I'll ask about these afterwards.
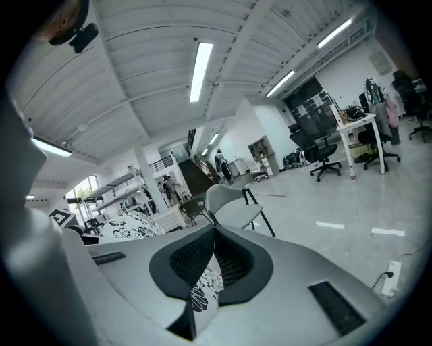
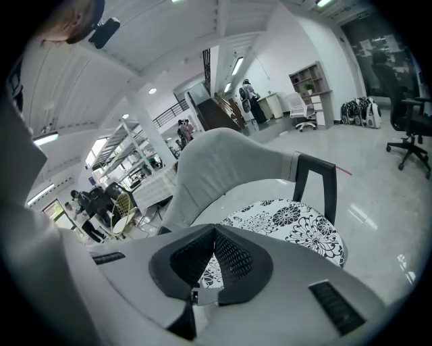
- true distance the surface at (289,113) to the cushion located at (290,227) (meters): 3.40
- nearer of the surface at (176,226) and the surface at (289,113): surface at (176,226)
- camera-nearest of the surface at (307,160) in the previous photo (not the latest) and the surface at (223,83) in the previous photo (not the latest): surface at (307,160) in the previous photo (not the latest)
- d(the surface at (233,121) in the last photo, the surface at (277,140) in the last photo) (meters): 2.86
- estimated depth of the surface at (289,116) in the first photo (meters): 3.64
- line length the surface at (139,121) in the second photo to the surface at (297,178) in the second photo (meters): 2.72
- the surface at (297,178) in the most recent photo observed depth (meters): 0.27
